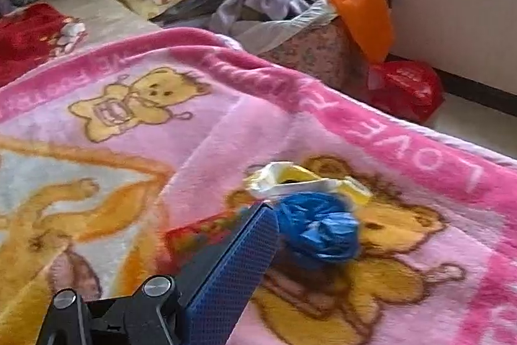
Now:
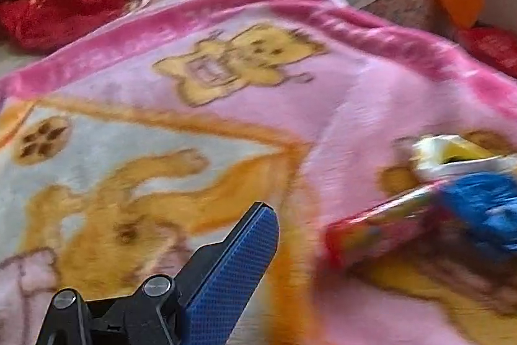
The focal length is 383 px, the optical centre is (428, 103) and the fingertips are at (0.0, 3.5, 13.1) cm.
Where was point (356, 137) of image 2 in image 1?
[211, 164]
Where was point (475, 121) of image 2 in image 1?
[321, 147]
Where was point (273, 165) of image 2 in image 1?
[147, 189]
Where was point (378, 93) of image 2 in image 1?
[240, 126]
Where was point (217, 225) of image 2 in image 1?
[99, 235]
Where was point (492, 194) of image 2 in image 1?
[315, 210]
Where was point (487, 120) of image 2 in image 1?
[333, 146]
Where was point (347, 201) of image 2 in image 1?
[193, 216]
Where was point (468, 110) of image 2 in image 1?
[317, 137]
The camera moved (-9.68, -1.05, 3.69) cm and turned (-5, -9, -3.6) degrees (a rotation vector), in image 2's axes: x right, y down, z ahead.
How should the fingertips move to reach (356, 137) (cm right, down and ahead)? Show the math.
Match in image 1: (211, 164)
Lens distortion: too large to triangulate
Depth by eye ≈ 31.7 cm
Right of the camera = (x − centre x) × depth / focal length = (356 − 428) × 31.7 / 383 = -6.0 cm
Down from the camera = (y − centre y) × depth / focal length = (137 − 103) × 31.7 / 383 = 2.8 cm
Offset = (right, down, depth) − fingertips = (-6.0, 2.8, 31.7) − (0.0, 3.5, 13.1) = (-6.0, -0.7, 18.6) cm
Between the fingers? no
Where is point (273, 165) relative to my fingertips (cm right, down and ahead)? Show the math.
Match in image 1: (147, 189)
Lens distortion: too large to triangulate
Depth by eye ≈ 29.2 cm
Right of the camera ≈ -12.7 cm
Down from the camera ≈ 5.1 cm
Offset = (right, down, depth) − fingertips = (-12.7, 5.1, 29.2) − (0.0, 3.5, 13.1) = (-12.7, 1.6, 16.1) cm
Between the fingers? no
